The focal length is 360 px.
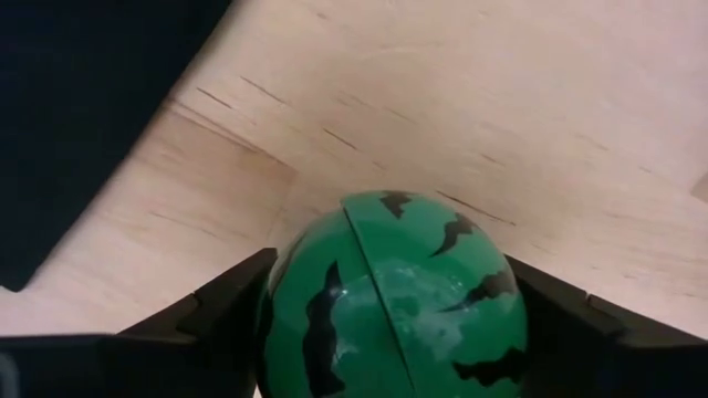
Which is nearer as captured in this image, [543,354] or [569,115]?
[543,354]

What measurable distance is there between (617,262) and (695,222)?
2.3cm

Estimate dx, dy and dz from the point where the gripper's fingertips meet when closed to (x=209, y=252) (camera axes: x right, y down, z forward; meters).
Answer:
(-0.057, -0.002, 0.008)

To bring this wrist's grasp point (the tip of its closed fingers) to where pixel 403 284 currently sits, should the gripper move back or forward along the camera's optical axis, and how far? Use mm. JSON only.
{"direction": "back", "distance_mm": 45}

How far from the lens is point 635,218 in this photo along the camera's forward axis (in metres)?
0.102

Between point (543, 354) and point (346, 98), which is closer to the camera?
point (543, 354)

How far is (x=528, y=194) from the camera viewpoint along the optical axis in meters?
0.103

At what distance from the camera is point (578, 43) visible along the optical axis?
3.58 inches

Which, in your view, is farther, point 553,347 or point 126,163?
point 126,163

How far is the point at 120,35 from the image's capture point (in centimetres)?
9.5

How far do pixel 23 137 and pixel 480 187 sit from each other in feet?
0.449

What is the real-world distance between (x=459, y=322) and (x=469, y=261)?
12mm

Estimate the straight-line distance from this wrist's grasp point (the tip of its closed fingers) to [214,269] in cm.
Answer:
5.7

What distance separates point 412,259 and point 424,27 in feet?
0.205

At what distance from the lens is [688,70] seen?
0.091 m

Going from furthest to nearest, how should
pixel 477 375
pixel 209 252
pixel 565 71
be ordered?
pixel 209 252, pixel 565 71, pixel 477 375

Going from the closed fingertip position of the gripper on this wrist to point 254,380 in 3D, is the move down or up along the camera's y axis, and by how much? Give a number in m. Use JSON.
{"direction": "down", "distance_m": 0.023}

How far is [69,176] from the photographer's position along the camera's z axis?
110 mm

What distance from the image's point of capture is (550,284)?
0.081 m

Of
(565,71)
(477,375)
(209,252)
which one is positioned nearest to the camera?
(477,375)

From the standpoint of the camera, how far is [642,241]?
0.104m

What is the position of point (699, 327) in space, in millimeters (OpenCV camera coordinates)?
(108, 40, 110)

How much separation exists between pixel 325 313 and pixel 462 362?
0.082 feet

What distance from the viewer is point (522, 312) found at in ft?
0.239

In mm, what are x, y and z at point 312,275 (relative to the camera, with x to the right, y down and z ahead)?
(-7, 14, 68)

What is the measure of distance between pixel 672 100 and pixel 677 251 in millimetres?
45

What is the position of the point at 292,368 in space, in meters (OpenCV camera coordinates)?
(-0.011, 0.030, 0.064)
